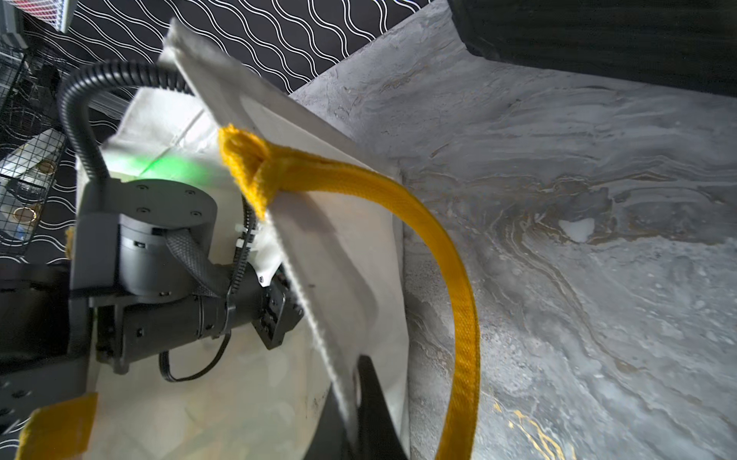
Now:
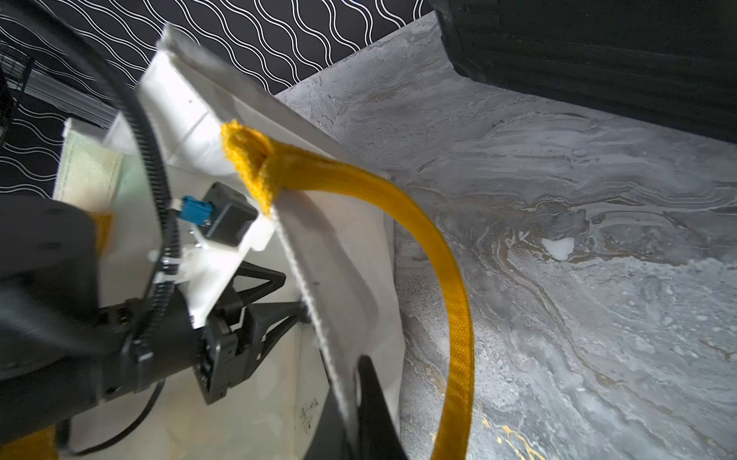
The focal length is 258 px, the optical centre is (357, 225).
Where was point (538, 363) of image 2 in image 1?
[553, 348]
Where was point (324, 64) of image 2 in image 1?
[340, 57]
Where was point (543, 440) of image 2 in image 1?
[556, 426]
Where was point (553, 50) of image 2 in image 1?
[566, 17]
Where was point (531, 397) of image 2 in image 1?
[544, 383]
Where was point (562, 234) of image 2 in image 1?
[581, 214]
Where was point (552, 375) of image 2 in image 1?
[568, 360]
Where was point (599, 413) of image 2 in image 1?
[618, 400]
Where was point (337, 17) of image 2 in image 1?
[351, 8]
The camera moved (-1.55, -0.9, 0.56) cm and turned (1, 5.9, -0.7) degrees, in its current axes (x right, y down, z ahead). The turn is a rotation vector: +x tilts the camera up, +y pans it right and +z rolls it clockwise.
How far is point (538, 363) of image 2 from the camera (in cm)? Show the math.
In image 1: (553, 348)
Lens distortion: small, but non-square pixels can throw off triangulation
Estimated depth: about 20.3 cm
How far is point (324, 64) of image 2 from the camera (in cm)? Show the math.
In image 1: (340, 57)
Lens distortion: small, but non-square pixels can throw off triangulation
Estimated depth: about 48.2 cm
